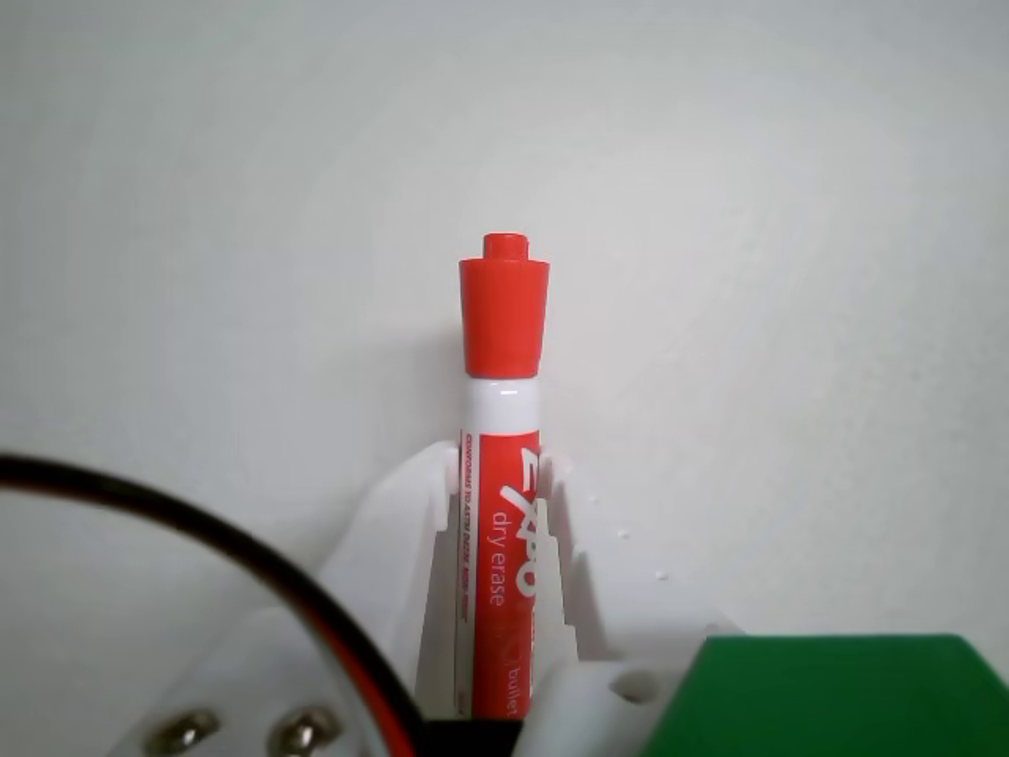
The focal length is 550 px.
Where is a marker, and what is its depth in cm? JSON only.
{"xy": [502, 283], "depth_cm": 12.3}
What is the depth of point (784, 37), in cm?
17.0
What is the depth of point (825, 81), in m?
0.169
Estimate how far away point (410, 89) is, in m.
0.173
